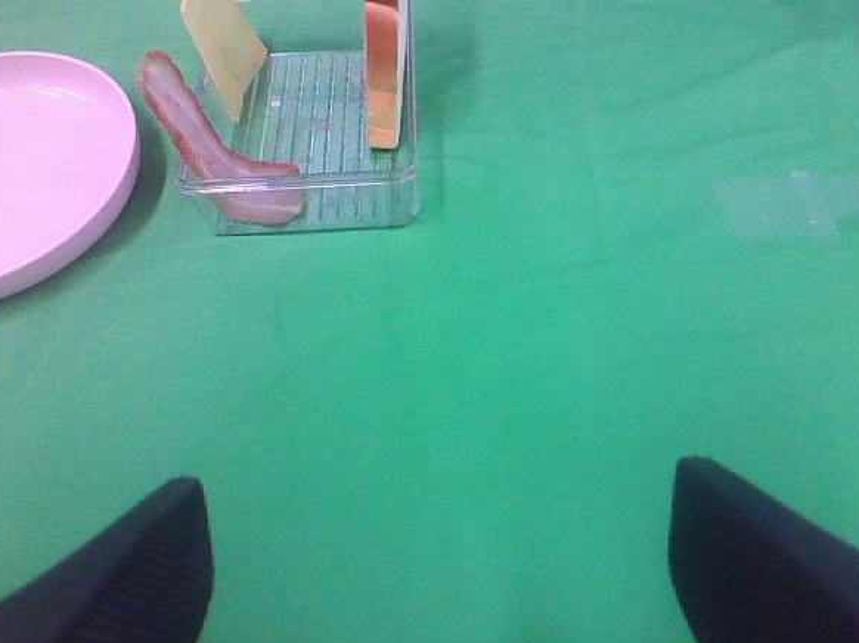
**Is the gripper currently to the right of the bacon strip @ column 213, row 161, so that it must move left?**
Yes

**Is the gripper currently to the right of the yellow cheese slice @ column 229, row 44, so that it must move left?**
Yes

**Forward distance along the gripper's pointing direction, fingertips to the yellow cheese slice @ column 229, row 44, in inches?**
16.2

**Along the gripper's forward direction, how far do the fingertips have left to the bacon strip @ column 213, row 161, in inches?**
12.5

